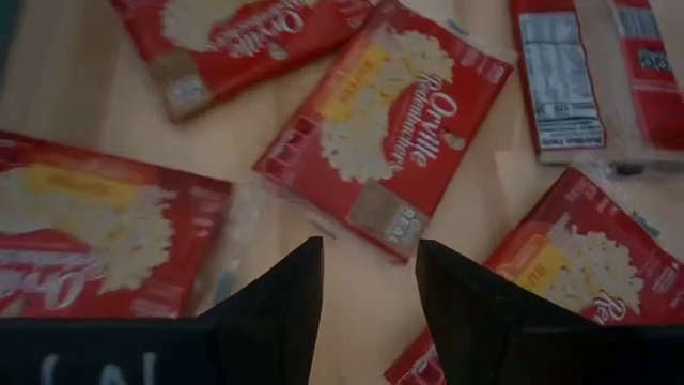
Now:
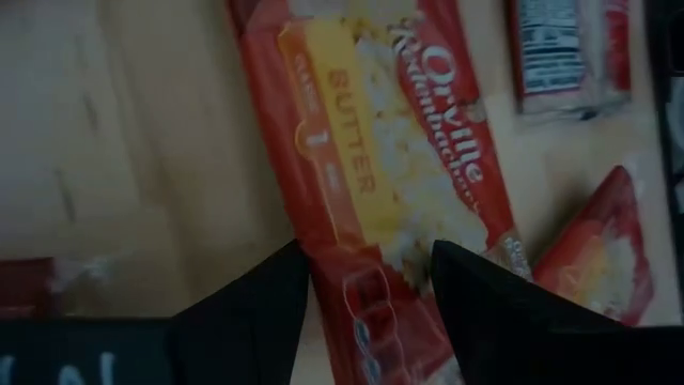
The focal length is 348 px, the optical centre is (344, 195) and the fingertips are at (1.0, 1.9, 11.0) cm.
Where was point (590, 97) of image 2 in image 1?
[619, 154]
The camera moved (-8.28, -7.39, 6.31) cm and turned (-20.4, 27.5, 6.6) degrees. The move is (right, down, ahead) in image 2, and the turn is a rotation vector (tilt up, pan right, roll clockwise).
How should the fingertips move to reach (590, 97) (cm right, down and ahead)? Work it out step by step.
Same point in image 1: (619, 154)
Lens distortion: small
Without the rotation = (619, 154) rotated by (20.4, -27.5, -6.6) degrees = (413, 19)
Shift in x = 413 − 590 = -177 px
Pixels from centre = 413 − 344 = 69 px
Depth = (focal length × move right − pixels from centre × move ahead) / shift = (348 × (-8.28) − 69 × 6.31) / (-177) = (-2881.44 − 435.39) / (-177) = -3316.83 / (-177) = 18.7 cm
Right of the camera ≈ 13.4 cm
Down from the camera ≈ -5.4 cm
Offset = (right, down, depth) − fingertips = (13.4, -5.4, 18.7) − (1.0, 1.9, 11.0) = (12.4, -7.3, 7.7) cm
Would closing now pinch that exact spot? no
